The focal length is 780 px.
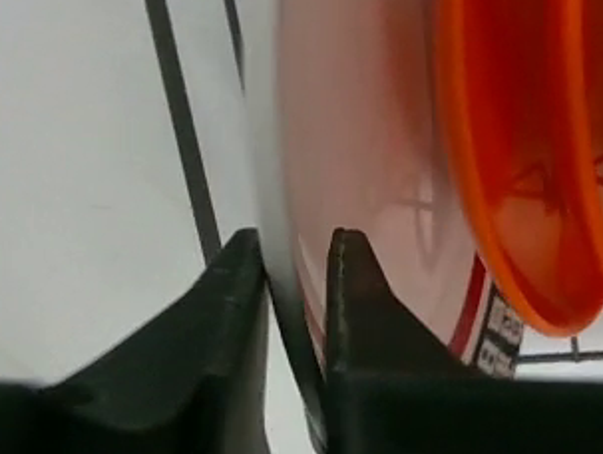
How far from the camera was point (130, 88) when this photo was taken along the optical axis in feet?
1.140

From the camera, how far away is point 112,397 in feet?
0.243

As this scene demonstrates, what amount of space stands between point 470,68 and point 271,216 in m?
0.059

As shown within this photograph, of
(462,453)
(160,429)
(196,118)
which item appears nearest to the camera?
(462,453)

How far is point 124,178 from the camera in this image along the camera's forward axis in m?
0.362

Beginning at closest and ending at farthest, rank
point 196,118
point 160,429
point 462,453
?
point 462,453, point 160,429, point 196,118

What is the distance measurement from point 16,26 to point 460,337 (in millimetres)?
257

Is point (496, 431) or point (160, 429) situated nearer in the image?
point (496, 431)

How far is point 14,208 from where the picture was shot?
1.268 feet

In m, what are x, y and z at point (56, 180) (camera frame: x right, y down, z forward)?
(-0.117, -0.023, 0.374)

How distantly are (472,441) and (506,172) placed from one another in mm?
142

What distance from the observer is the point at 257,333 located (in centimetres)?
11.9

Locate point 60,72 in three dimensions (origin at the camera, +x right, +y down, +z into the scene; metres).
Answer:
(-0.110, -0.071, 0.356)

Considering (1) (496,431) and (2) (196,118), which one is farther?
(2) (196,118)

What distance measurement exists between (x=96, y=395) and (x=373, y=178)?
11.2 centimetres

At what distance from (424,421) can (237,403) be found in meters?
0.066

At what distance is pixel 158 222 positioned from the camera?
364 millimetres

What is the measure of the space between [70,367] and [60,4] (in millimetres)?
181

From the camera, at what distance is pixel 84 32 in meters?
0.346

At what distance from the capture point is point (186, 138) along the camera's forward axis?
34.7 centimetres

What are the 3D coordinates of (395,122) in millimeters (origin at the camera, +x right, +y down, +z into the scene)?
(22, -25, 183)

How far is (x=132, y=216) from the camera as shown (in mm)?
367

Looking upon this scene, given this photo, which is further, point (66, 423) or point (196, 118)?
point (196, 118)
